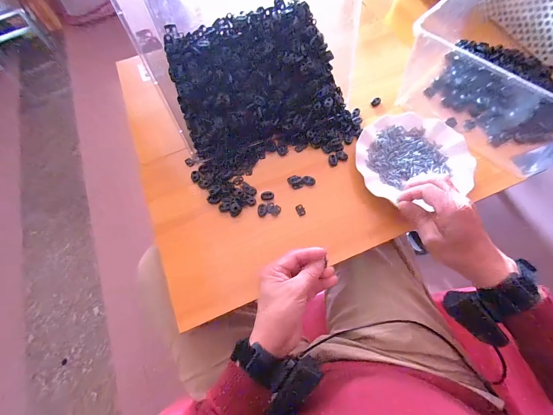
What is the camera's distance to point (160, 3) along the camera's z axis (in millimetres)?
410

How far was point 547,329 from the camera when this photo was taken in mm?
288

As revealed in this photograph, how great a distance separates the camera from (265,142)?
474mm

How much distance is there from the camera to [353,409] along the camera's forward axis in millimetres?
282

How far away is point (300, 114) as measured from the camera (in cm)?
47.1

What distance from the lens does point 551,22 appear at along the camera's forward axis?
0.507 meters

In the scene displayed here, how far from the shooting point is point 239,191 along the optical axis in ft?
1.468

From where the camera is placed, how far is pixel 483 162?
18.30 inches

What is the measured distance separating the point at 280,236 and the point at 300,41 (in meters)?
0.333

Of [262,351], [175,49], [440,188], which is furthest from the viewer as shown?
[175,49]

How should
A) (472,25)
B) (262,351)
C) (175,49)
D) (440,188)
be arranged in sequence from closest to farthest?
(262,351)
(440,188)
(175,49)
(472,25)

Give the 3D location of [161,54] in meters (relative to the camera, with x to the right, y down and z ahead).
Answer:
(-0.188, -0.250, 0.432)

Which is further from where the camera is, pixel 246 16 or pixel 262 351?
pixel 246 16

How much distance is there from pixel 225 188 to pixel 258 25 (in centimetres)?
28.3

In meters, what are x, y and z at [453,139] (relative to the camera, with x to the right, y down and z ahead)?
(0.303, -0.116, 0.453)

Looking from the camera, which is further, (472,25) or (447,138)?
(472,25)

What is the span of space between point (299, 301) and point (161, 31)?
460 mm

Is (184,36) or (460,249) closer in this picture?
(460,249)

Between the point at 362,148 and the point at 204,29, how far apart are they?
1.094 feet

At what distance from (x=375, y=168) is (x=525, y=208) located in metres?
1.020

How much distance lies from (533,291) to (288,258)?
0.272 m

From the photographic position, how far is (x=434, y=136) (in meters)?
0.463

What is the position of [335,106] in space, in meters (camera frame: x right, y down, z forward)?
(0.106, -0.181, 0.475)
